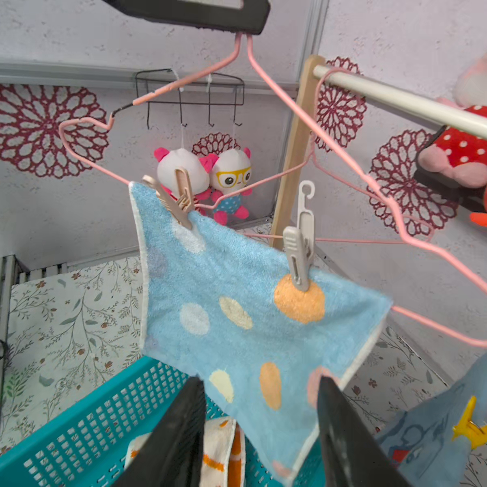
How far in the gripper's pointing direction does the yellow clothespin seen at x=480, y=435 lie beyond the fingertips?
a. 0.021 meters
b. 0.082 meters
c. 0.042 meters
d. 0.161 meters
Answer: b.
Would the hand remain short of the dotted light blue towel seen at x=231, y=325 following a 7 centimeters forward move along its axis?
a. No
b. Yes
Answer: b.
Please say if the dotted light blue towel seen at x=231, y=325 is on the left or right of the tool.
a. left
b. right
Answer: a.
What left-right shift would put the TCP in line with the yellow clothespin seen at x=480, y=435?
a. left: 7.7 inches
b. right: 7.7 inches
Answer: b.
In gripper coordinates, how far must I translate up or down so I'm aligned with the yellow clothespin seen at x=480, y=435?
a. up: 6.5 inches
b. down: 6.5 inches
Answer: b.
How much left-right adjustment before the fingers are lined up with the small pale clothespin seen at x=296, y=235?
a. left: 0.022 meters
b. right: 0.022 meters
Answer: b.
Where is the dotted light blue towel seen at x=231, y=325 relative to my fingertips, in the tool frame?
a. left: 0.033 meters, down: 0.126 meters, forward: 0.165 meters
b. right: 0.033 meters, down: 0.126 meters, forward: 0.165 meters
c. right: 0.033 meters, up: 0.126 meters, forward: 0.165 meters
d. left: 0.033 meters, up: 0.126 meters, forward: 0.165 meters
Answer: a.
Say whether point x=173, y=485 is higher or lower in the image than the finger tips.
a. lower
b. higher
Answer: a.
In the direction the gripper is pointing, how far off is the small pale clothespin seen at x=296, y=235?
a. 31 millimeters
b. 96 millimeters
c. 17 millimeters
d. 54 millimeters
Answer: b.
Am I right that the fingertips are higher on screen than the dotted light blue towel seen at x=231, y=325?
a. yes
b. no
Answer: b.
